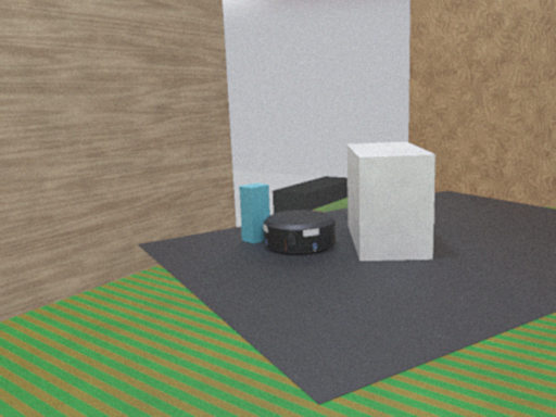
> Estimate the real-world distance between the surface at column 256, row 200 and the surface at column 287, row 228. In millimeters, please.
~71 mm.
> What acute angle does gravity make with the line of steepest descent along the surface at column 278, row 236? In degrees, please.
~0 deg.
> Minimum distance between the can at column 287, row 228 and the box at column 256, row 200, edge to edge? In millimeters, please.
~5 mm.
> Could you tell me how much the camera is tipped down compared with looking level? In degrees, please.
~12 deg.
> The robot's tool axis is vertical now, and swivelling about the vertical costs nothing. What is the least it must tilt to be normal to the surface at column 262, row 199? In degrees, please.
~90 deg.
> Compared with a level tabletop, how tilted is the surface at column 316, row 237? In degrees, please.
~90 deg.
